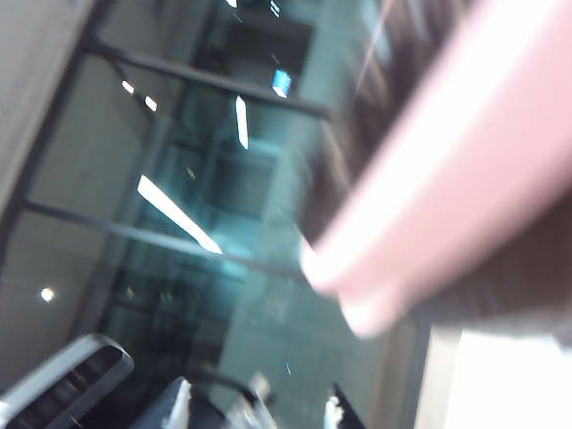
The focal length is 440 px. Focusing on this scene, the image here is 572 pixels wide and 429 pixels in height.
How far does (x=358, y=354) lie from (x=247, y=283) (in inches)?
30.82

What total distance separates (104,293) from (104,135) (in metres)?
1.115

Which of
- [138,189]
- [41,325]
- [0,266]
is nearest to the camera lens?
[0,266]

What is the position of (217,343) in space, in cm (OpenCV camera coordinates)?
(-44.6, 84.0, 288.6)

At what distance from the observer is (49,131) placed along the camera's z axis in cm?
264.5

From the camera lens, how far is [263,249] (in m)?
2.715

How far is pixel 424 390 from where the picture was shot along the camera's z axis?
242.8 centimetres

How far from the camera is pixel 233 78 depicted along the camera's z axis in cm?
300.8

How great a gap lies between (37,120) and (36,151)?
0.178m

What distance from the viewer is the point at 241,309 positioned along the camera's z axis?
2.659 metres

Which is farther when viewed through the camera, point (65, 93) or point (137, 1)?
point (137, 1)

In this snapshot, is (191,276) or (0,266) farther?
(191,276)

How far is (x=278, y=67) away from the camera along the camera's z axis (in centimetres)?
296.8

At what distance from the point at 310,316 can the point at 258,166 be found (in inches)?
42.49

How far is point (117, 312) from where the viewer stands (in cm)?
315.0

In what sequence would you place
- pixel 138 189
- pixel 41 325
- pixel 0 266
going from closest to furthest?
pixel 0 266
pixel 41 325
pixel 138 189

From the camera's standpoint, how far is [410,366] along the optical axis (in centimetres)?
256.9

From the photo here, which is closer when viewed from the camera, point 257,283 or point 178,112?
point 257,283

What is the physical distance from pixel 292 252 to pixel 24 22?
1897mm

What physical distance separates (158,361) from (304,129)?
6.204 feet

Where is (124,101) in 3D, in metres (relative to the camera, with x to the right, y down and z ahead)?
(-1.174, -0.820, 3.233)

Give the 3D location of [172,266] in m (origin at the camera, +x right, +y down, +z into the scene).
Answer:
(-0.828, 0.379, 3.247)

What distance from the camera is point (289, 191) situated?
109.42 inches
